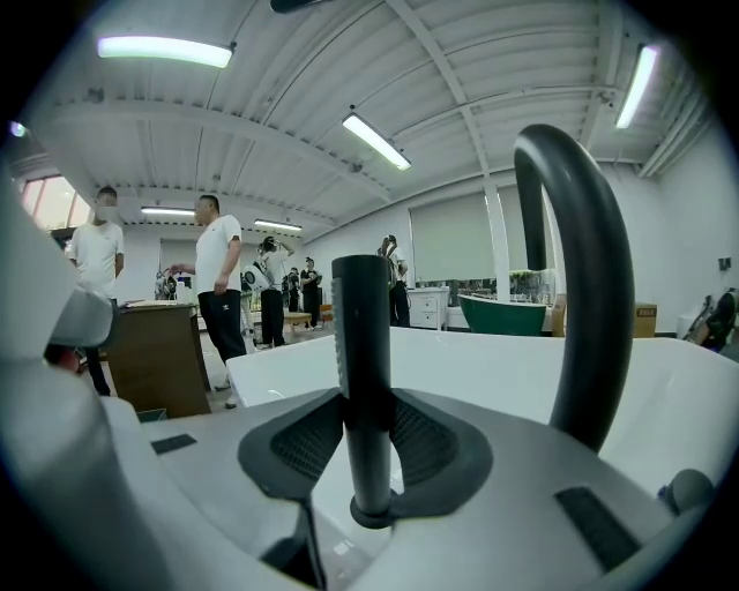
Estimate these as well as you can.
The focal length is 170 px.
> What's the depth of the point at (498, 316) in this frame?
187.4 cm
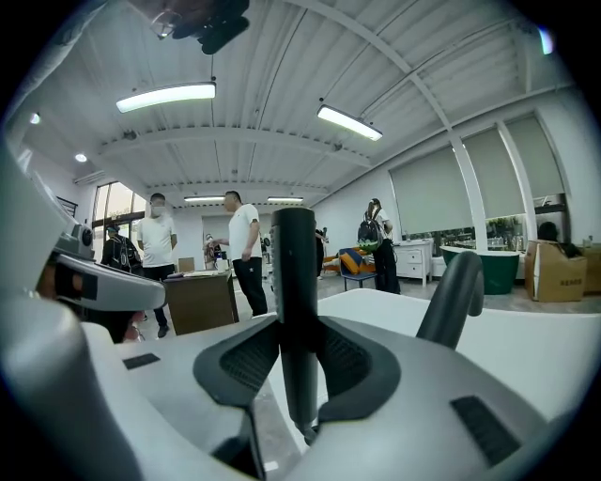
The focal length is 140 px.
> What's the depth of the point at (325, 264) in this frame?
430.4 cm
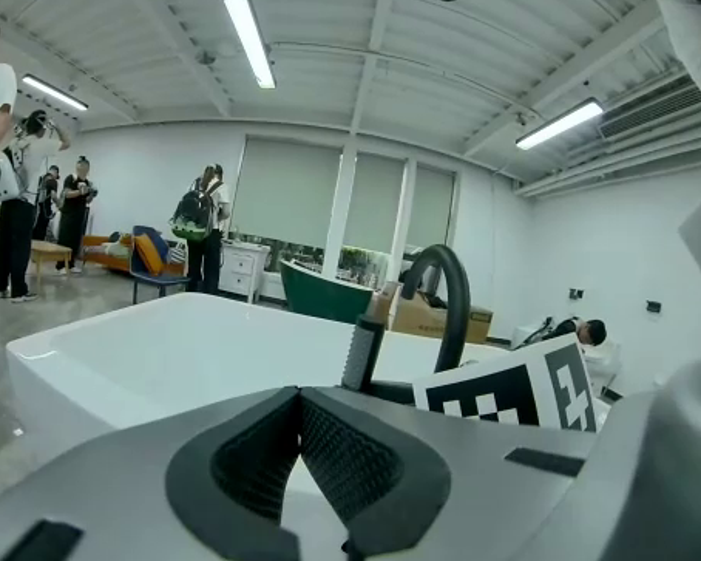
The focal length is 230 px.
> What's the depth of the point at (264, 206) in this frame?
321.3 cm
